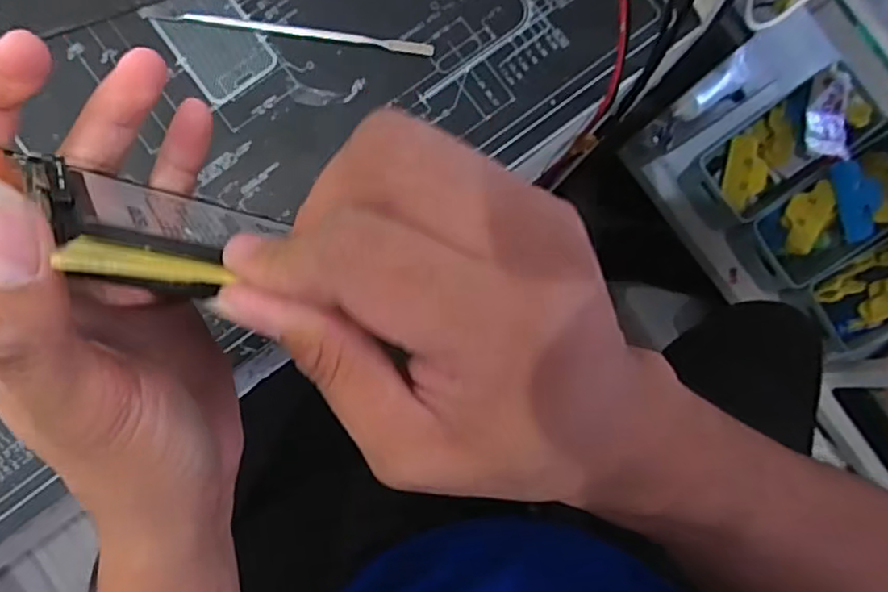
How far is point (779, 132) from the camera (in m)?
0.792
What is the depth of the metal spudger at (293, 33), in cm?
36.7
